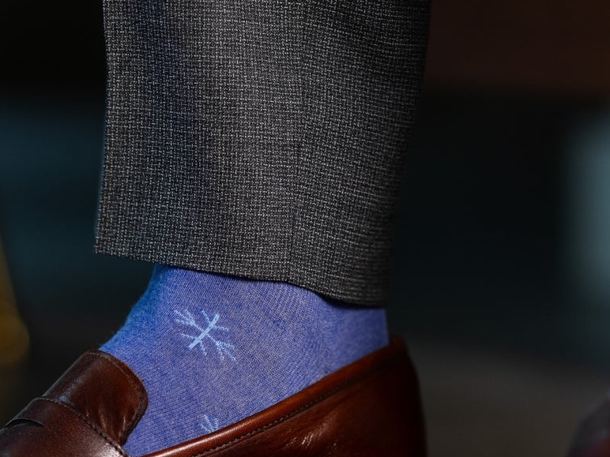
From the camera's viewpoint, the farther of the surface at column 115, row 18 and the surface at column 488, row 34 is the surface at column 488, row 34.
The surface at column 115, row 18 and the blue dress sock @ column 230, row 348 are 13.8 cm apart.
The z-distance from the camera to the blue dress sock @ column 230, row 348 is 92.9 cm.
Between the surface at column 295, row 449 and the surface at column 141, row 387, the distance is 6.8 cm.
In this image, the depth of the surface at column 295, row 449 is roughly 93.4 cm.
